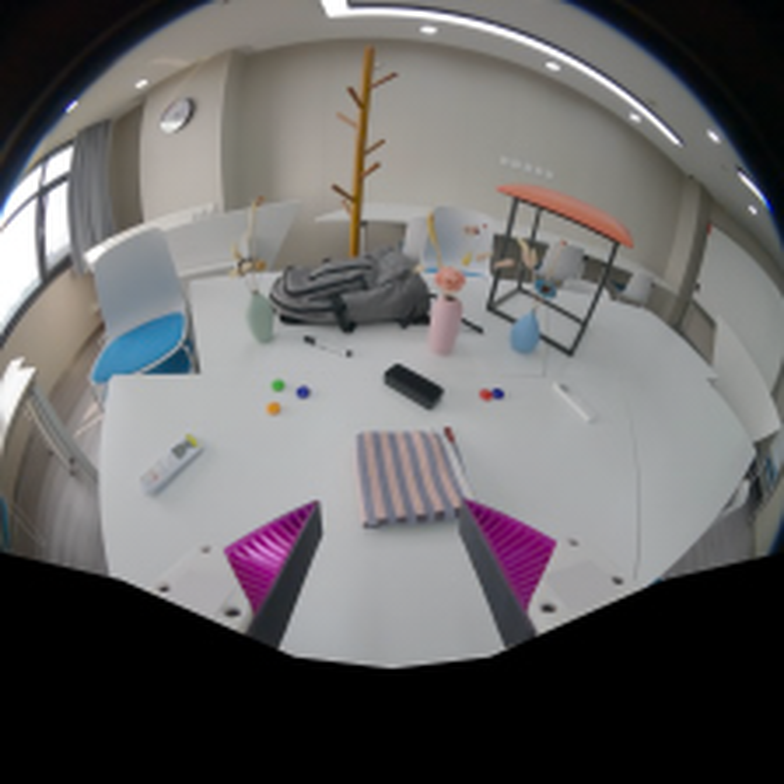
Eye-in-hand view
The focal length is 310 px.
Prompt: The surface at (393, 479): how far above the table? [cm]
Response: It's 1.8 cm up.

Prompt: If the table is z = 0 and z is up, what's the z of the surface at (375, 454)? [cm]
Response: It's 1.8 cm up.

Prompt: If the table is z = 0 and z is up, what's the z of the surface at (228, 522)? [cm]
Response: It's 0.0 cm up.

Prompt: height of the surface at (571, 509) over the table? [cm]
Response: Its height is 0.0 cm.

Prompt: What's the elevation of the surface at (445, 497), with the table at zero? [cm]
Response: It's 2.6 cm up.

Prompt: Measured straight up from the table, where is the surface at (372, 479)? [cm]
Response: Its height is 1.8 cm.

